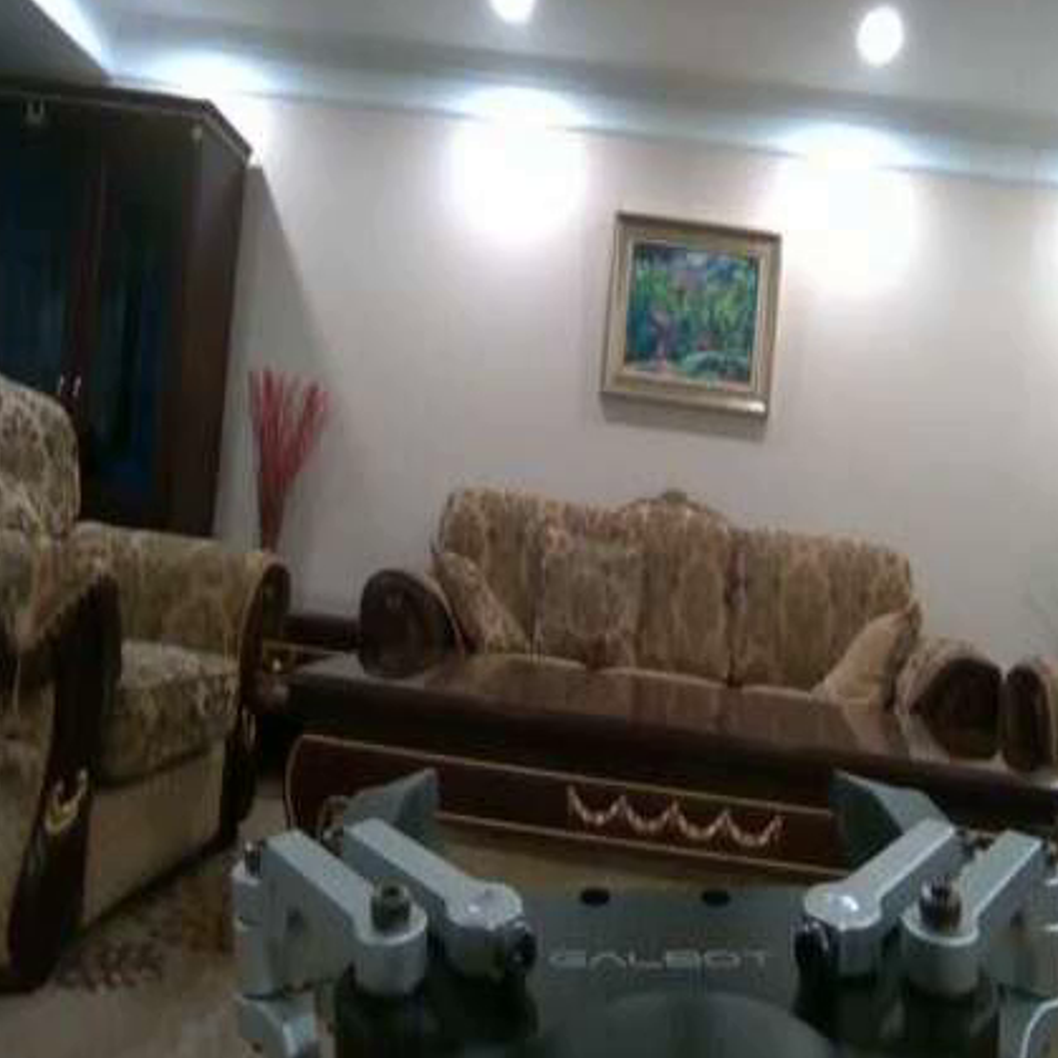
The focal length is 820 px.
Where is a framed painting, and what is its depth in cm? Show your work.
Location: (688, 314)
Opposite edges: (607, 307), (772, 324)
Span in the image = sqrt((772 - 607)^2 + (324 - 307)^2) = 166 px
Real span ≈ 76.7 cm
Depth = focal length * real span / span in the image = 820 * 76.7 / 166 = 378.9 cm
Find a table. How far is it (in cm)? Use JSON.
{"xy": [660, 753], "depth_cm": 170.3}
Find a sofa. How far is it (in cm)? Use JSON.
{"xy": [660, 602], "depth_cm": 341.3}
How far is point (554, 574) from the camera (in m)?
3.317
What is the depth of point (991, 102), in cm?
363.2
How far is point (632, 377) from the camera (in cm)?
379.2
